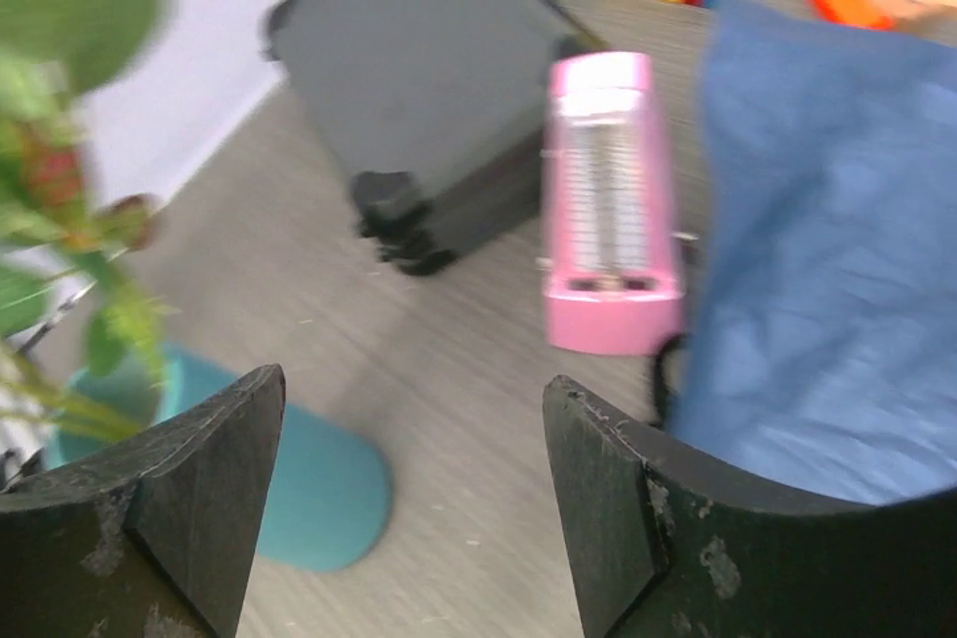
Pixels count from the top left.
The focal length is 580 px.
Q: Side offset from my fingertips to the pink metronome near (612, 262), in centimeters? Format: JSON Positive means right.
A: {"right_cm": 11.8}
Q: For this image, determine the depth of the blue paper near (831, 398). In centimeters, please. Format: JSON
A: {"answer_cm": 33.7}
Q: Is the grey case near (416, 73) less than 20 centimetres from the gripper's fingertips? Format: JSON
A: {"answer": false}
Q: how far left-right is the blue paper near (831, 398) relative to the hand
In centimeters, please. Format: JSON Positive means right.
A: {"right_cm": 24.5}
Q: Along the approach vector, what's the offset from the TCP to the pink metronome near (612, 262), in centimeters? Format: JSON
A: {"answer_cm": 16.7}
